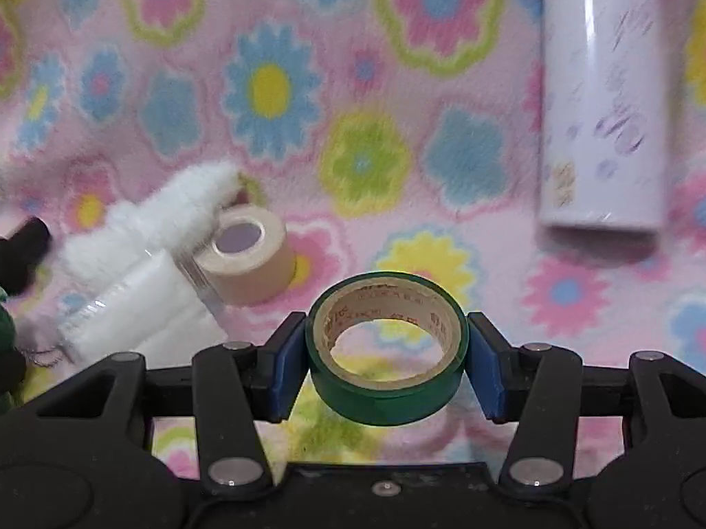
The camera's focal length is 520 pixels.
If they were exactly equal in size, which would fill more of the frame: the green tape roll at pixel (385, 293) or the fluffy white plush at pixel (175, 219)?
the green tape roll
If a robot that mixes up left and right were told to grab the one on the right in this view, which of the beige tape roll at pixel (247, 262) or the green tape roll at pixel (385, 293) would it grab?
the beige tape roll
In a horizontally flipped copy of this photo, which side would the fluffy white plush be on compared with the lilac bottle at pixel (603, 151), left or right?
right
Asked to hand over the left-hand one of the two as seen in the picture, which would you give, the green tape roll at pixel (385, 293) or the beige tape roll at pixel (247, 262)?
the beige tape roll
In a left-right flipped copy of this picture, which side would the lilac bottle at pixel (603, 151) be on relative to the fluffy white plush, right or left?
left
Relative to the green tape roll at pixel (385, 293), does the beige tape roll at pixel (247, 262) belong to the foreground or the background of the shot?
the background
